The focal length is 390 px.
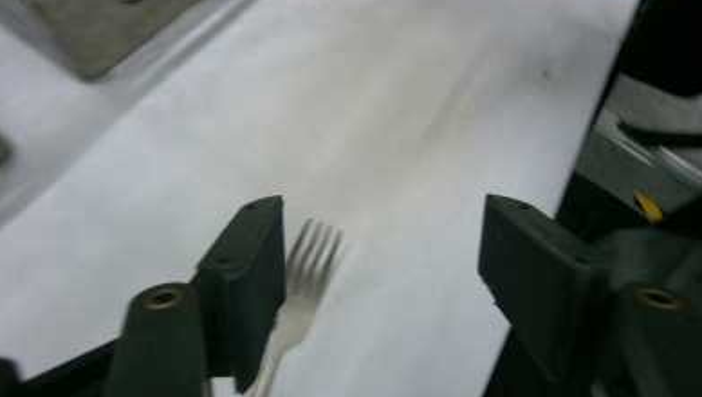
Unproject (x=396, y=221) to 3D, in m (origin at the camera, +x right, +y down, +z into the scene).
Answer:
(0.026, 0.013, 0.225)

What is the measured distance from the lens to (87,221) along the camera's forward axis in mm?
188

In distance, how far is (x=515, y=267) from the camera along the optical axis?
0.286 feet

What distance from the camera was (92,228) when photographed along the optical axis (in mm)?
187

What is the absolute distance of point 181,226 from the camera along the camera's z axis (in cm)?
19.7

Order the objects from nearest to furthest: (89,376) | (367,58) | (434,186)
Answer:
(89,376), (434,186), (367,58)

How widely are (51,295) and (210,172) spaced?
8.9cm

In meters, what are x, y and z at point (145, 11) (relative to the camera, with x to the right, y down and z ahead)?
(-0.111, -0.101, 0.210)

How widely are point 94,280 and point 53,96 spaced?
10.3 cm

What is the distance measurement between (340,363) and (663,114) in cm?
148.3

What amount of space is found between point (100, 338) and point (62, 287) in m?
0.03

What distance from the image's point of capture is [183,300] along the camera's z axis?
6.7 cm

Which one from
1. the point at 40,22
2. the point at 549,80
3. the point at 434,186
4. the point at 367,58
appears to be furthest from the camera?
the point at 549,80

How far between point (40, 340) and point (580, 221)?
37.1 centimetres

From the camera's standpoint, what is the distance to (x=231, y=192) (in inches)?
8.24

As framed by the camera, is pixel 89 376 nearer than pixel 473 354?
Yes

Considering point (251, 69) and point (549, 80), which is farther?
point (549, 80)

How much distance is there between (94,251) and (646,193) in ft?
4.45

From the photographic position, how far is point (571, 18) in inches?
13.01

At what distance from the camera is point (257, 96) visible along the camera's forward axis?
23.4 cm

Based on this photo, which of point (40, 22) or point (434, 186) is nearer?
point (40, 22)

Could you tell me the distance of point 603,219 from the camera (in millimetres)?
346

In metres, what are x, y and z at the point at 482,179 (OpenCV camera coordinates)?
(0.084, -0.012, 0.249)
